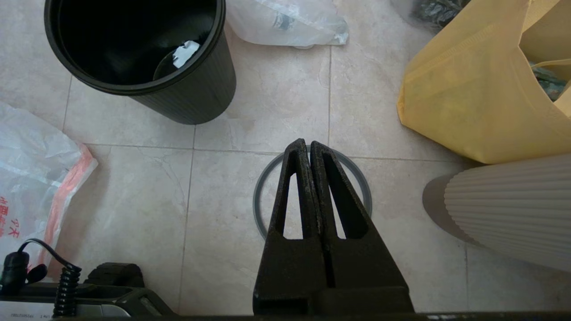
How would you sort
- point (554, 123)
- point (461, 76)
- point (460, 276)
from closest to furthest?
point (554, 123), point (461, 76), point (460, 276)

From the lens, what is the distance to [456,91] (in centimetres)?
50.2

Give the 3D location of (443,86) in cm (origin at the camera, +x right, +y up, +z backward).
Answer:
(29.1, 13.7, -52.0)

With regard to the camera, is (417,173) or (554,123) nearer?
(554,123)

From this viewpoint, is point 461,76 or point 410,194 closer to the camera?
point 461,76

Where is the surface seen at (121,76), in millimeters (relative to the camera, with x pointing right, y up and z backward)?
(-308, 159, -531)

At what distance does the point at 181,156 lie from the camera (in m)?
0.647

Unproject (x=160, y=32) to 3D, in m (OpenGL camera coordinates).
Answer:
(-0.271, 0.279, -0.613)

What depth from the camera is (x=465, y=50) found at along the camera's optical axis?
467 millimetres

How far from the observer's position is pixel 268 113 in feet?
2.161

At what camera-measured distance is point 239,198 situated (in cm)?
63.2

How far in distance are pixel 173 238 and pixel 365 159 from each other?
457mm

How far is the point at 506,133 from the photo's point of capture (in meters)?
0.424

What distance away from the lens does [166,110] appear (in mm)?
506

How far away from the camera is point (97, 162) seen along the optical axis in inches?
24.02

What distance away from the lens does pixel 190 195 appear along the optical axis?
0.633m

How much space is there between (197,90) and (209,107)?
101mm

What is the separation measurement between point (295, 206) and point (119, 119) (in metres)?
0.455

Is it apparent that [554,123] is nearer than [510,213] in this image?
Yes

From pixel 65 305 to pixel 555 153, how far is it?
0.658m

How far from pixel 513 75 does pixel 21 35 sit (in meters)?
1.023

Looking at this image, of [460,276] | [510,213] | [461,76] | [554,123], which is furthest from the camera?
[460,276]

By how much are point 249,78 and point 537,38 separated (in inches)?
20.66
